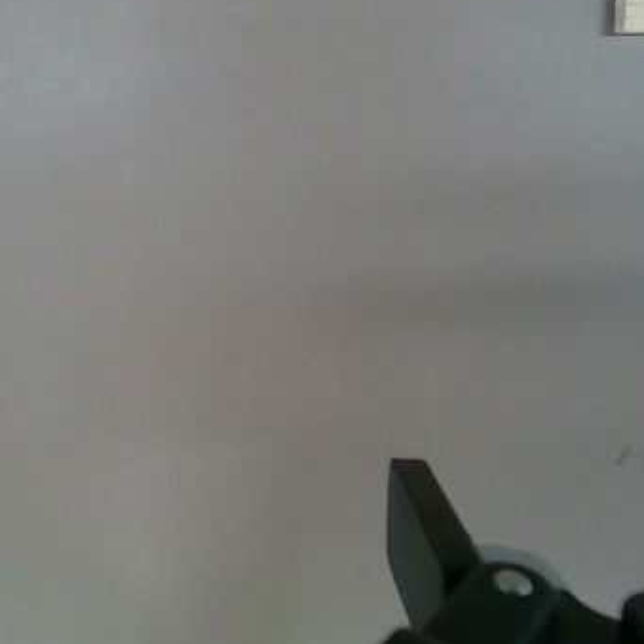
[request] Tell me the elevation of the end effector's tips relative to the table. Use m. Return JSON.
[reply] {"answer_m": 0.460}
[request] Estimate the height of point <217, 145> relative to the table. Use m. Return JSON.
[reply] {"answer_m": 0.000}
